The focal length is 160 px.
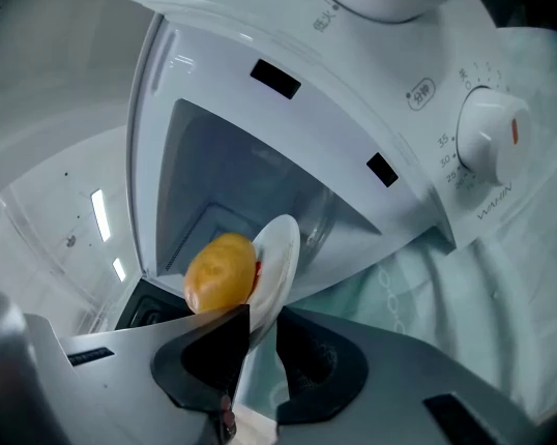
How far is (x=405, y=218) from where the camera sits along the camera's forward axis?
10.5 cm

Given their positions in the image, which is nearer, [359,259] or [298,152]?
[298,152]

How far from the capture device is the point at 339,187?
98 mm

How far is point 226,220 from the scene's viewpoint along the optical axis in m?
0.424

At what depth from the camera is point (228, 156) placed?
331 mm

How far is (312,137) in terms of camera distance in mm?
78

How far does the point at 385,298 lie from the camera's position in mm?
127

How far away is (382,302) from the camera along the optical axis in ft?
0.419

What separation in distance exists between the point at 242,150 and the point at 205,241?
22.9 cm

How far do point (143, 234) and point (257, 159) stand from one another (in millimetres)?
276

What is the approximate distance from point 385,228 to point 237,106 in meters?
0.133

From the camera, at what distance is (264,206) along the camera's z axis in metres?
0.428

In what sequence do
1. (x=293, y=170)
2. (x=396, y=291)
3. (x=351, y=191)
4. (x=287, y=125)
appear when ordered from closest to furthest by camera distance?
(x=287, y=125) < (x=351, y=191) < (x=396, y=291) < (x=293, y=170)

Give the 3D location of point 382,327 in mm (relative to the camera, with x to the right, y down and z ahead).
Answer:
(98, 95, 114)

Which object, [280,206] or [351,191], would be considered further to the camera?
[280,206]

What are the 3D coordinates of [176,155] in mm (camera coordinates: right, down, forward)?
(-81, -55, 106)

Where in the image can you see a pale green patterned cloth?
(452, 305)

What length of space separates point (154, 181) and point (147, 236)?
0.083 metres
